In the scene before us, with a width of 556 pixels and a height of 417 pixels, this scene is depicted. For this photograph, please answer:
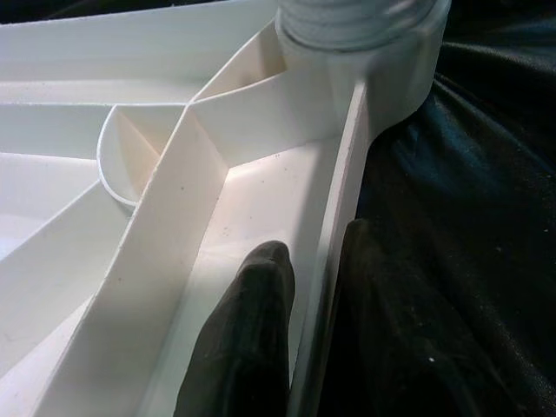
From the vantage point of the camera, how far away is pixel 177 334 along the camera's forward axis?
123 millimetres

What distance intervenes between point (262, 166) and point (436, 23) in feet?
0.276

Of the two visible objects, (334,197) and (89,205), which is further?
(89,205)

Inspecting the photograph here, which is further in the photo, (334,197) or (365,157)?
(365,157)

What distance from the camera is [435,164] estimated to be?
0.408 ft

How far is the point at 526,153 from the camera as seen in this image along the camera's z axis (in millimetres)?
117

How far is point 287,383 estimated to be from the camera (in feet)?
0.226

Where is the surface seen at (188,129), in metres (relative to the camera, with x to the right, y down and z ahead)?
(-0.037, -0.030, 0.135)

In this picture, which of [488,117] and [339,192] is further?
[488,117]

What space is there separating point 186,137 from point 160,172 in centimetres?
2.0

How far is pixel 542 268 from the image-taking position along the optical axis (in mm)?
97

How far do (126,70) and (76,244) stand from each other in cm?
13.2

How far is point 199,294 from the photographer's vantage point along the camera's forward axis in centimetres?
13.1

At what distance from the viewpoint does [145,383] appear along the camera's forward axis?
0.113 metres

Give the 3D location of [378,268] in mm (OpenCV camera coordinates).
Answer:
(19, 12, 71)

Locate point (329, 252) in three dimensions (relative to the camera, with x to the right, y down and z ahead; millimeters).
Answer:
(11, 11, 83)

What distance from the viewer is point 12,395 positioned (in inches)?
4.92

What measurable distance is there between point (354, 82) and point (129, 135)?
98mm

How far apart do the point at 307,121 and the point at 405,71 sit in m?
0.040

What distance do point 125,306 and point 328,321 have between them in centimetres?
6.2

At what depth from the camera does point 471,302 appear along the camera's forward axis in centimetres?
9.8
